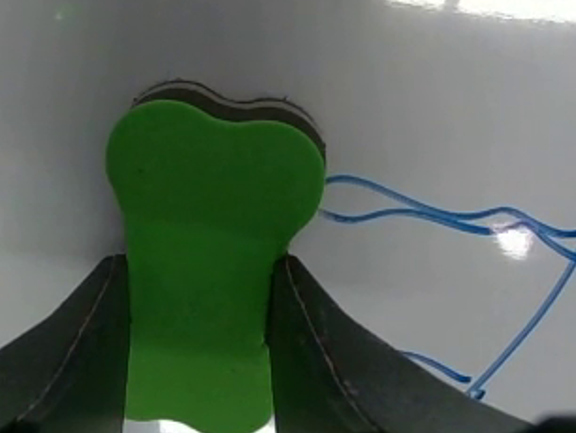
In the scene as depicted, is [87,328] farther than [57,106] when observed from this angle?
No

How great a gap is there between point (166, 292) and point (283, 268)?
2.5 cm

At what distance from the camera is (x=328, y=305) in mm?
117

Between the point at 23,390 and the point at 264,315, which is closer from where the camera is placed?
the point at 23,390

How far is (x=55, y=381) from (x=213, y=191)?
60mm

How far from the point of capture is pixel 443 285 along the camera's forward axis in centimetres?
16.4

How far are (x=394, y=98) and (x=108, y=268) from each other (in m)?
0.065

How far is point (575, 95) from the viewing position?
14.7 cm

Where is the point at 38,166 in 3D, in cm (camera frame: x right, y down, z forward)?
(-5.4, -1.1, 15.3)

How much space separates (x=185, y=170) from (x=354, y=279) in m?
0.049

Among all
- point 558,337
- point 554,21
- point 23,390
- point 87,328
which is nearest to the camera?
point 23,390

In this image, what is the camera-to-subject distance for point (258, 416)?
0.156m

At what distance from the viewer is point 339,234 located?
0.159 meters

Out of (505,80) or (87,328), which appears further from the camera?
(505,80)

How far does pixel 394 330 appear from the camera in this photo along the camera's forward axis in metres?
0.169

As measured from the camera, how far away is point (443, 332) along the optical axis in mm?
169

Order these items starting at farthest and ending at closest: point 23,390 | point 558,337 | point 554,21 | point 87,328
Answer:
point 558,337 > point 554,21 > point 87,328 > point 23,390

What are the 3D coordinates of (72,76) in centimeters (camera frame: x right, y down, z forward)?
(-4.4, -2.9, 14.5)

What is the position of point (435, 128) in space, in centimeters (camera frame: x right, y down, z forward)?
(2.9, -1.8, 15.0)

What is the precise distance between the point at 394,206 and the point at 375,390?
0.076 metres

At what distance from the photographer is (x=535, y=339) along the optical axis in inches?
6.67

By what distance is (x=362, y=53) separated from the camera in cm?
14.4

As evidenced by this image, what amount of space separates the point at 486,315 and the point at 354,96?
0.058m
